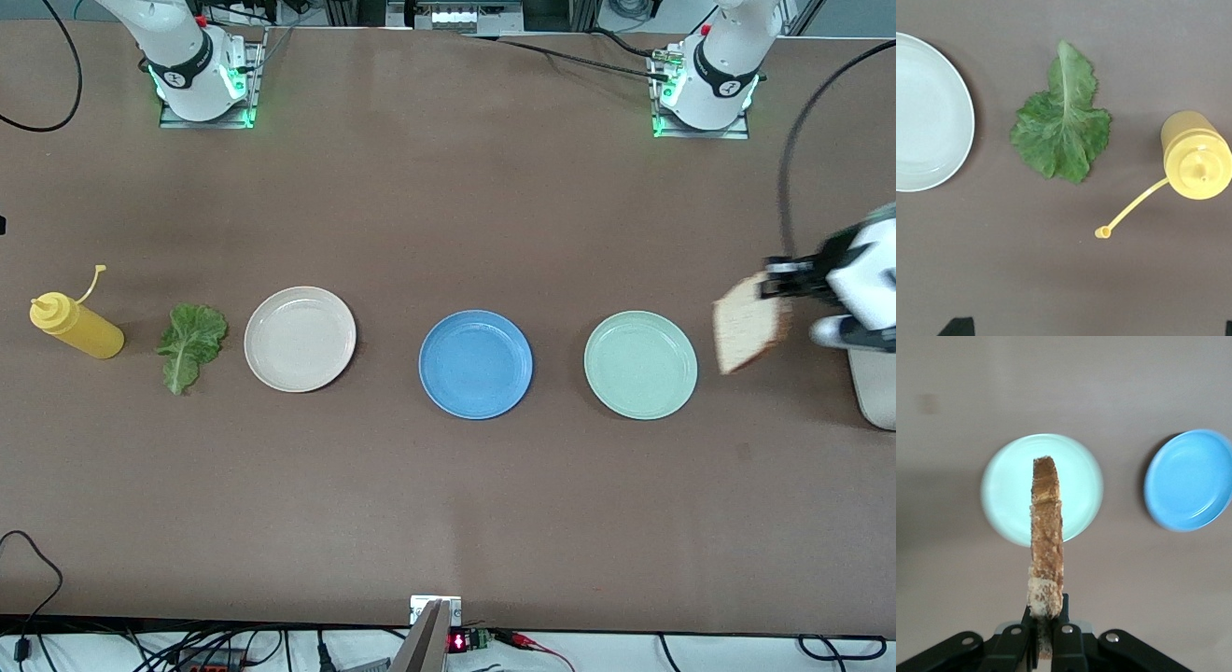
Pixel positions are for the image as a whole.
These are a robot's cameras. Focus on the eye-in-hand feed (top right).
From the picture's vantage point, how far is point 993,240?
0.610m

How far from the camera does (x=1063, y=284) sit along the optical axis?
0.608 m

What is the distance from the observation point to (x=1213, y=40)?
48.8cm

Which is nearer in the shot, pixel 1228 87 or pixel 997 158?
pixel 1228 87

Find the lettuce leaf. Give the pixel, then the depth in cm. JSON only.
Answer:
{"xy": [1061, 125], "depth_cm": 53.1}

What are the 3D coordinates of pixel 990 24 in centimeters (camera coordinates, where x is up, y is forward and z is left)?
(17.4, 53.8, 8.6)

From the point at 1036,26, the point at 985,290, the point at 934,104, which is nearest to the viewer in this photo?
the point at 1036,26

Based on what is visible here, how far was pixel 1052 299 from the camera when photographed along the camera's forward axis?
2.023 feet

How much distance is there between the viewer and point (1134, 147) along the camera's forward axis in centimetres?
54.0

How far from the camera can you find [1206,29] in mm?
487

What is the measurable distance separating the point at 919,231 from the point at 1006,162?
0.165 metres

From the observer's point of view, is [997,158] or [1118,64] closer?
[1118,64]

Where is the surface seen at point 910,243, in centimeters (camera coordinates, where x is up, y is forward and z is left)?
(-10.6, 63.5, 21.2)

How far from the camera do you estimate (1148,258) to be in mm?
574

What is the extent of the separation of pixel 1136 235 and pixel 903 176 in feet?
1.044

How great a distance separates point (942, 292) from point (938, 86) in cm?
29.6

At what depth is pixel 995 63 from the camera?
1.801 feet

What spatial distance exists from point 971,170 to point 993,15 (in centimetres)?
19.9
